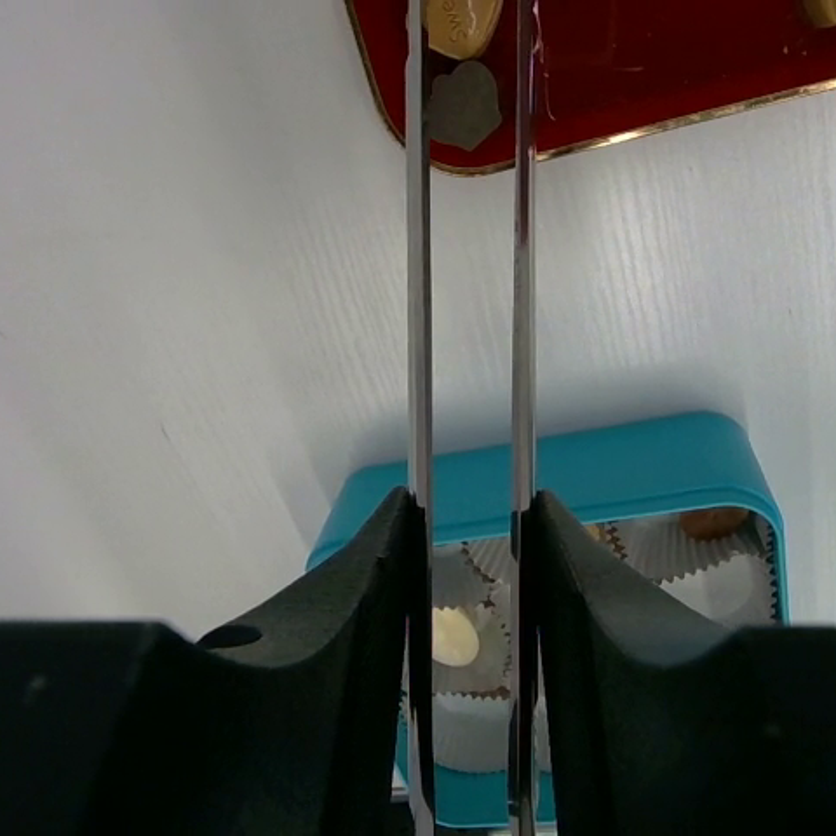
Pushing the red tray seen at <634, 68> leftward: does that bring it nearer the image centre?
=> yes
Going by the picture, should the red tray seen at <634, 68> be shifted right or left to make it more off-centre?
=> right
